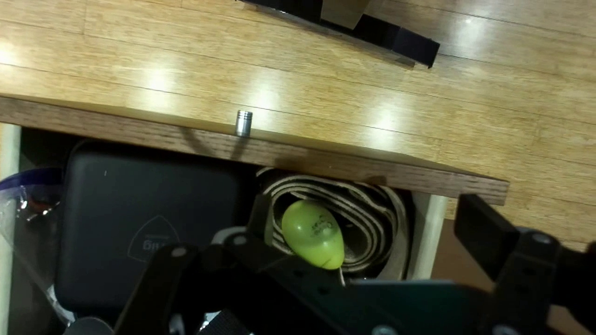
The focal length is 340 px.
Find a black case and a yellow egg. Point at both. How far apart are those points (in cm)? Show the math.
Black case: at (153, 223), depth: about 22.8 cm
Yellow egg: at (312, 235), depth: about 24.2 cm
Difference in the image plane: about 10.7 cm
Depth difference = 24.2 - 22.8 = 1.4 cm
Total distance = sqrt(difference in the image plane^2 + depth difference^2) = sqrt(10.7^2 + 1.4^2) = 10.8 cm
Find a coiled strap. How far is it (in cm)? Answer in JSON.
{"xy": [377, 218], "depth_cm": 26.4}
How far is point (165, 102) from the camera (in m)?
1.182
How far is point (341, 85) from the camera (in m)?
1.168
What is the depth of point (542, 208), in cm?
122.1
